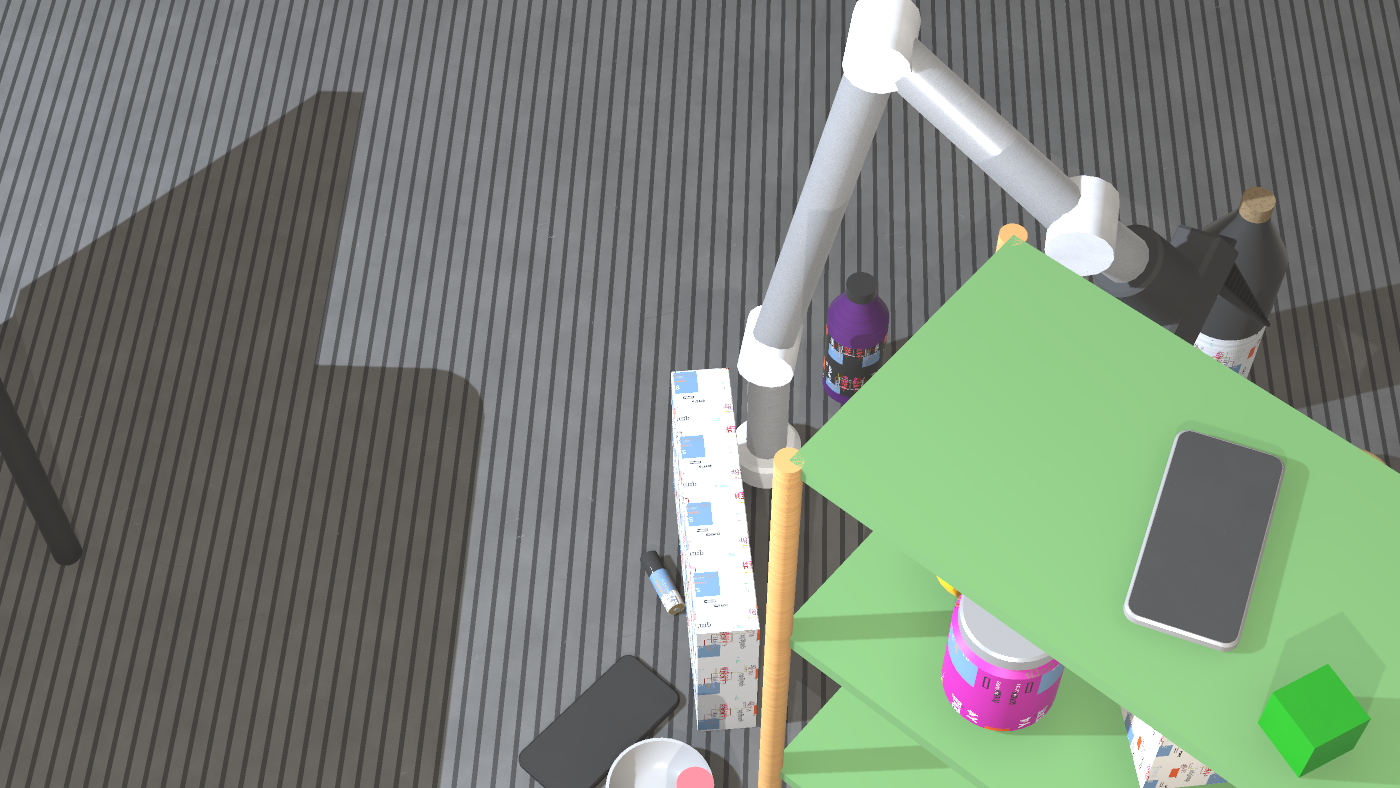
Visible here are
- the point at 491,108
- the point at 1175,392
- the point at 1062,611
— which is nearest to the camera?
the point at 1062,611

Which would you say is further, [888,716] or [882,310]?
[882,310]

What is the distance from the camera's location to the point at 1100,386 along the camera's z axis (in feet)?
4.362

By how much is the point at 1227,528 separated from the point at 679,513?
0.803 m

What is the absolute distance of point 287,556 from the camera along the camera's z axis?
2.041 meters

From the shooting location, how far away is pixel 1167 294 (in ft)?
5.445

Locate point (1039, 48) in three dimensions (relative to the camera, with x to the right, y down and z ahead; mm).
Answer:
(395, -402, 2429)

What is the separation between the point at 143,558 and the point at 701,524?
58.2 cm

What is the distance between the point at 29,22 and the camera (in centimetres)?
245.8

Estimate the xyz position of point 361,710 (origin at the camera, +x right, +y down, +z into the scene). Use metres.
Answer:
(-0.315, 0.295, 1.945)

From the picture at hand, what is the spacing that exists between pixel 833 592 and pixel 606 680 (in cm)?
50.8

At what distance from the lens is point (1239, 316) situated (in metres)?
1.964

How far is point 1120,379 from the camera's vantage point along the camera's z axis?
1333mm

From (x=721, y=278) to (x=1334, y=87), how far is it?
2.479 feet

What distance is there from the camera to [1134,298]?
5.425ft

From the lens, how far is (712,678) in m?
1.846

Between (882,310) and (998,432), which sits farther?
(882,310)

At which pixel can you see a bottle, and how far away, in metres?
(854, 337), 2.048 metres
